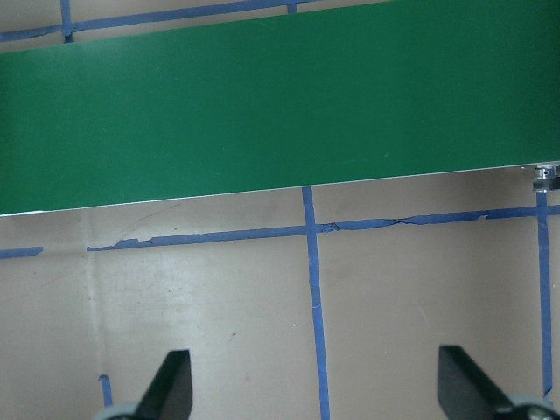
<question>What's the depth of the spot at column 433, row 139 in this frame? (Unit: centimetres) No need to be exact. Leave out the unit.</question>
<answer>35</answer>
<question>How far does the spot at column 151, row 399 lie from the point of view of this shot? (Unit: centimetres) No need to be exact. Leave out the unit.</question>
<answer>11</answer>
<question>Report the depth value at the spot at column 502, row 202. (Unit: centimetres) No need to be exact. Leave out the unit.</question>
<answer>42</answer>
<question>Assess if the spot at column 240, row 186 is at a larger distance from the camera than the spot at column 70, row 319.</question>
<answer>nope</answer>
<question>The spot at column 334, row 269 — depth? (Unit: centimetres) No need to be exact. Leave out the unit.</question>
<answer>44</answer>
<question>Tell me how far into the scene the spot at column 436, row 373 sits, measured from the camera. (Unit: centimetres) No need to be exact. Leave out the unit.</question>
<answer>44</answer>
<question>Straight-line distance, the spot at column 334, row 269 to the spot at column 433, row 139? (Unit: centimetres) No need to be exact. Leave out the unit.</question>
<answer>17</answer>
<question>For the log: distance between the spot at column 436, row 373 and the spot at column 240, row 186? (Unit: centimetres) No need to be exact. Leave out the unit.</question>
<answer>29</answer>
